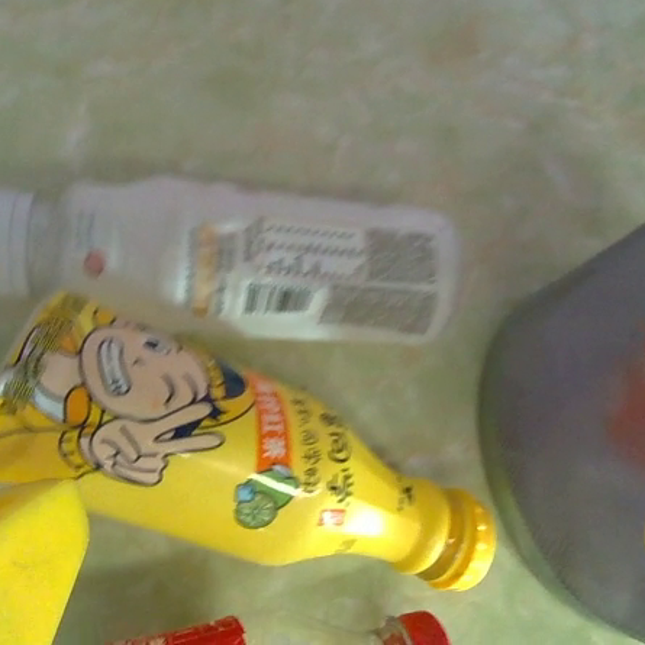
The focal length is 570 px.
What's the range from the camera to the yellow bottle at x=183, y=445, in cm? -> 18.6
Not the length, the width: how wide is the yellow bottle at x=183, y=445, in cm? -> 6.3
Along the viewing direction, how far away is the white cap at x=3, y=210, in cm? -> 20.9
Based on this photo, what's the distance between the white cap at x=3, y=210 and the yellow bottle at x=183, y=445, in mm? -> 112
